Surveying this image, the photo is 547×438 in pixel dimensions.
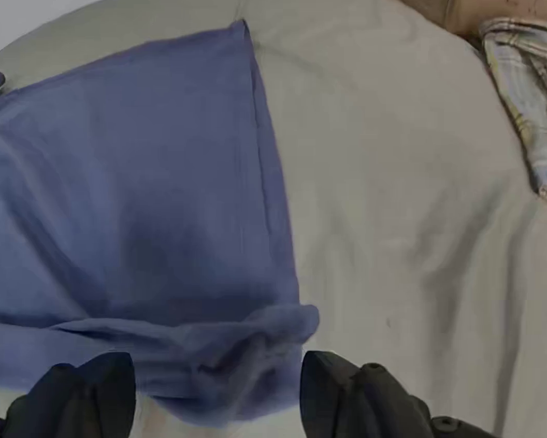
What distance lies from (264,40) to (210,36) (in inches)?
2.92

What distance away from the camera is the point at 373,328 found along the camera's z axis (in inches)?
6.40

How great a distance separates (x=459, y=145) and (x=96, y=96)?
1.308 feet

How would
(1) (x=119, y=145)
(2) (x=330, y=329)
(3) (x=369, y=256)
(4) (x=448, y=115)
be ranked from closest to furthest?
(2) (x=330, y=329) < (3) (x=369, y=256) < (1) (x=119, y=145) < (4) (x=448, y=115)

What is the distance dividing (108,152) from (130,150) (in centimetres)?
2.4

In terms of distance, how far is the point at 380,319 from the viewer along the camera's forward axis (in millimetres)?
165

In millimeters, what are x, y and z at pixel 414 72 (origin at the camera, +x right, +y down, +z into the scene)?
(178, -175, 312)

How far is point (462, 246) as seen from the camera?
191 millimetres

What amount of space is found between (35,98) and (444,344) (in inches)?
21.01

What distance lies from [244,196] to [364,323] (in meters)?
0.12

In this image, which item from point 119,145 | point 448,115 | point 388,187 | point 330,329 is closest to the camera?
point 330,329

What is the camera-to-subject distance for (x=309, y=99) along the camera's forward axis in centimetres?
27.4

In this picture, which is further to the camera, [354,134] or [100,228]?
[354,134]

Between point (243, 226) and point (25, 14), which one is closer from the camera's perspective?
point (243, 226)

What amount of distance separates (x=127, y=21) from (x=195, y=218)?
52.4 centimetres

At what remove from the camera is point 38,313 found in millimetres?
160

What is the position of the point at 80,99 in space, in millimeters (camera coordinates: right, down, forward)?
(-231, -154, 290)

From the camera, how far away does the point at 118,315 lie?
164mm

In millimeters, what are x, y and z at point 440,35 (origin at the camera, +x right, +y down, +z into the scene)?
(299, -308, 396)

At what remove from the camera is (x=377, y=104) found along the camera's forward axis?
27.3 centimetres

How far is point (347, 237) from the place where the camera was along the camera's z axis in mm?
194

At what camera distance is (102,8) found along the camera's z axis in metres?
0.57
